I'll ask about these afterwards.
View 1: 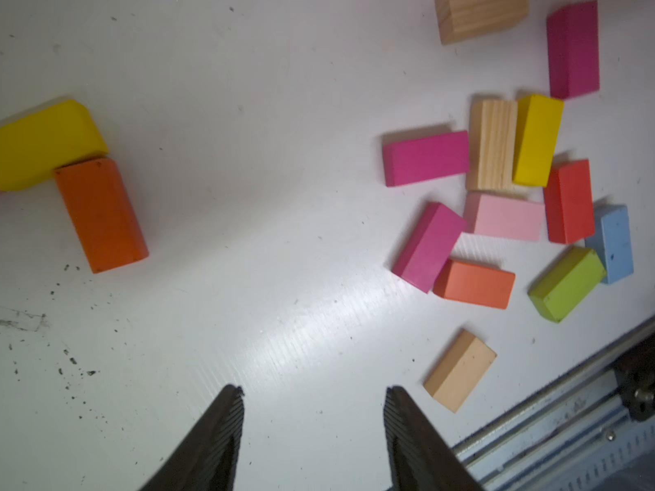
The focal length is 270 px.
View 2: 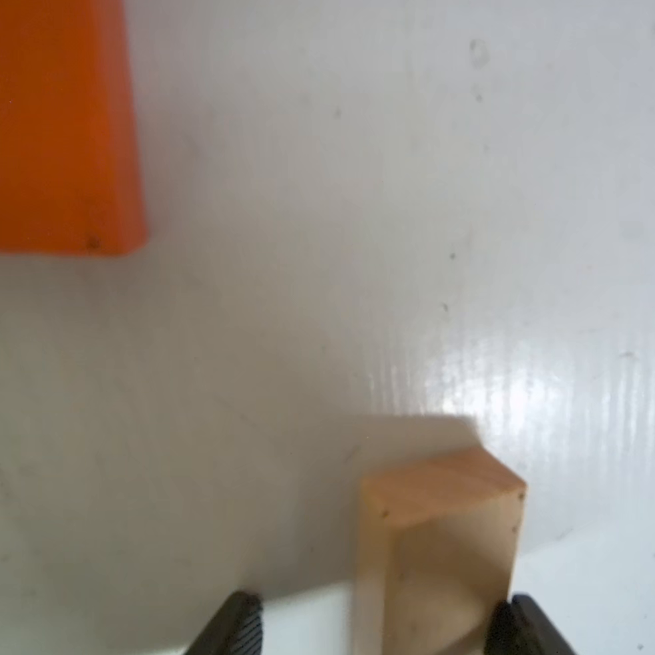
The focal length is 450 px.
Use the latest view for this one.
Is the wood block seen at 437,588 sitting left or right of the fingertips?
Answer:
right
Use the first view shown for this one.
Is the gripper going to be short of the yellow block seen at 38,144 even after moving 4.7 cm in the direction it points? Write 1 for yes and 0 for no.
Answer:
1
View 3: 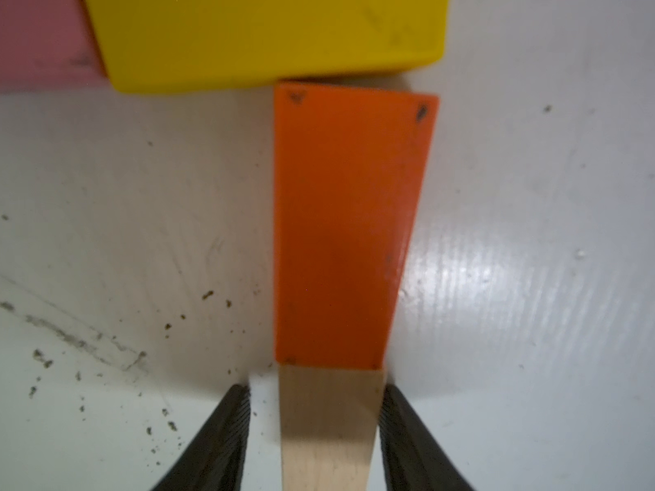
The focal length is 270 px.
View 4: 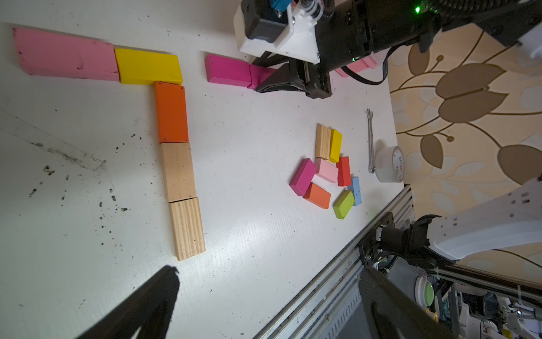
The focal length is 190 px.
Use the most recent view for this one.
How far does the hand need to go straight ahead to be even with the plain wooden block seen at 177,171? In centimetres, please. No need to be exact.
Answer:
12
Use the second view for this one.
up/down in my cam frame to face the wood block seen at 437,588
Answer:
up
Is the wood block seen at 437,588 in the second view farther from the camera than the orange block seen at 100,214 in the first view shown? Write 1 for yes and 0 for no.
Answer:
0
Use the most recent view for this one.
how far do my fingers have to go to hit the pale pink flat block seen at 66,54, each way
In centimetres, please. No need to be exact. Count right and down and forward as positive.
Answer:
[-17, -10, 12]
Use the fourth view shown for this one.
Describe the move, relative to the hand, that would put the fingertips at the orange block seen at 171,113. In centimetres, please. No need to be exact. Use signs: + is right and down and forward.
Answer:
[-11, -5, 15]
